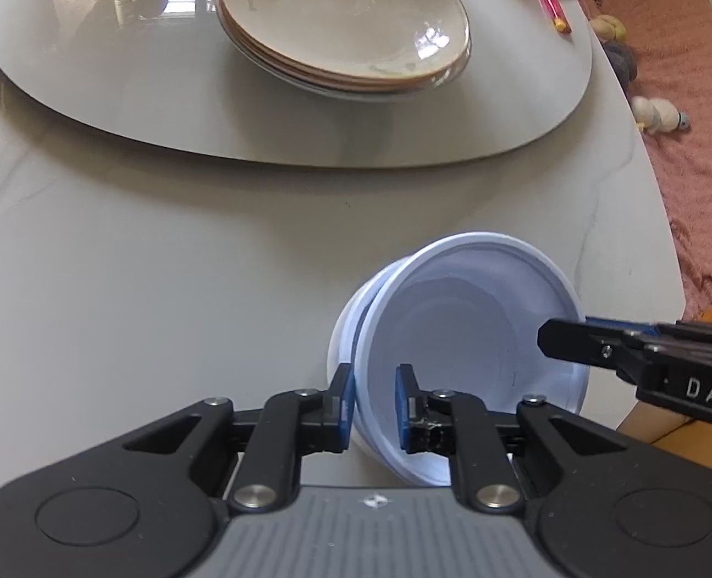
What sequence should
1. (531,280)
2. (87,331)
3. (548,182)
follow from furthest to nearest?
(548,182)
(87,331)
(531,280)

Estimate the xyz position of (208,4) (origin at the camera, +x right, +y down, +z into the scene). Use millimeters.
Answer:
(-120, -223, 260)

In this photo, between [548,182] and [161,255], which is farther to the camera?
[548,182]

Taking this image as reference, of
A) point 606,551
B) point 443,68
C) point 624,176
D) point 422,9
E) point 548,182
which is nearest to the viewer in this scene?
point 606,551

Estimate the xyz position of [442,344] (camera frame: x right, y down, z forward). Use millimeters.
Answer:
(41, 27, 198)

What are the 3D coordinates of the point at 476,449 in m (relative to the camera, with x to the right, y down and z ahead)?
(0.024, 0.032, 0.077)

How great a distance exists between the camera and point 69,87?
0.215 m

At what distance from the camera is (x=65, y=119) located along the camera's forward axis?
226 millimetres

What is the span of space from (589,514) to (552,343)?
13.7 cm

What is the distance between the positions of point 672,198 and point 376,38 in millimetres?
1259

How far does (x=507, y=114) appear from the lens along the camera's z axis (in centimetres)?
32.1

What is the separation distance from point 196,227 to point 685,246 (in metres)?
1.340

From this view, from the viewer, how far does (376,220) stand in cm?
28.1

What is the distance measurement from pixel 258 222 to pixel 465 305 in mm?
138

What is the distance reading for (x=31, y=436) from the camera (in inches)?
7.23

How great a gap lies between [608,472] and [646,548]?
0.021 metres

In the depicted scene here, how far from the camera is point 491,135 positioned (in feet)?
1.012

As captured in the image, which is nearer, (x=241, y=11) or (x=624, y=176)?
(x=241, y=11)

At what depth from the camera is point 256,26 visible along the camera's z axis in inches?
8.95

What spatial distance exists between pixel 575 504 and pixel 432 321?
0.143m

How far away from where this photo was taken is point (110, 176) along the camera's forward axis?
0.761ft

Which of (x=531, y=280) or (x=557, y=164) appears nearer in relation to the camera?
(x=531, y=280)

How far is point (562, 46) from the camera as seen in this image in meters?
0.385
